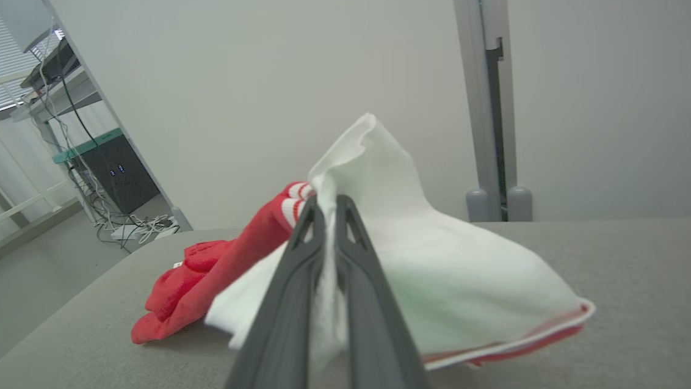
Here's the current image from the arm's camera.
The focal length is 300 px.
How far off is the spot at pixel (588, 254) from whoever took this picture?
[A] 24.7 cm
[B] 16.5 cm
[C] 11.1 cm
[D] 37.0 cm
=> [A] 24.7 cm
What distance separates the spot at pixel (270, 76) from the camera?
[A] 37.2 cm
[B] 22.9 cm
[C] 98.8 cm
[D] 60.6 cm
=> [D] 60.6 cm
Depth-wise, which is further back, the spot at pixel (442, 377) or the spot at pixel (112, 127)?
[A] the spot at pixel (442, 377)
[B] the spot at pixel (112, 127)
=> [B] the spot at pixel (112, 127)
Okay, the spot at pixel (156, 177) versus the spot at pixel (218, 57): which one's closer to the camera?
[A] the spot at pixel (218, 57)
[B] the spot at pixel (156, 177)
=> [A] the spot at pixel (218, 57)
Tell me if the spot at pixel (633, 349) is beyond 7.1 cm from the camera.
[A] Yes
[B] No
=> [A] Yes
